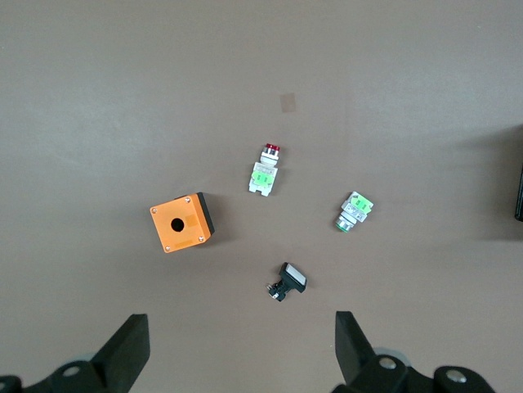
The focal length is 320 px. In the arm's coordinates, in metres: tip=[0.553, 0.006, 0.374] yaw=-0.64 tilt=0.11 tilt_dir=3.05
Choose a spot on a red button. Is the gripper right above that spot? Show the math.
Red button: at (262, 170)
Where the gripper would land: (279, 204)
Error right in the picture ≈ -0.024 m
Error up in the picture ≈ 0.058 m
Picture right, in the arm's axes = (cos(yaw), sin(yaw)) = (cos(-0.64), sin(-0.64)) = (0.802, -0.597)
Picture up, in the arm's axes = (-sin(yaw), cos(yaw)) = (0.597, 0.802)
Move = error right × picture right + error up × picture up = -0.024 × (0.802, -0.597) + 0.058 × (0.597, 0.802) = (0.015, 0.061) m
Goal = tip + move = (0.553, 0.006) + (0.015, 0.061) = (0.568, 0.067) m
Length of the move = √(0.015² + 0.061²) = 0.063 m
Lined up (within 0.02 m)? 0.063 ≥ 0.02, so no
